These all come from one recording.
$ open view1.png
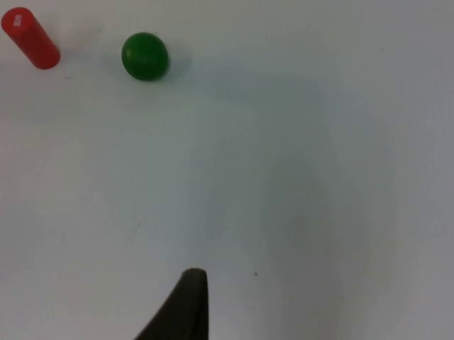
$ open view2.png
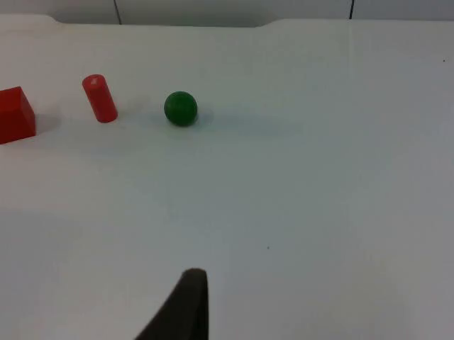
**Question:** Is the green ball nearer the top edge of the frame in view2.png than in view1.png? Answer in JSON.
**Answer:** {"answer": "no"}

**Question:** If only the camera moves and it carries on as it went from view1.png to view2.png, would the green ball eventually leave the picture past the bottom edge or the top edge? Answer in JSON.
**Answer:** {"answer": "the bottom edge"}

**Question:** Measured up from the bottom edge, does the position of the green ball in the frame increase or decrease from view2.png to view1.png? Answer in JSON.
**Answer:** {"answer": "increase"}

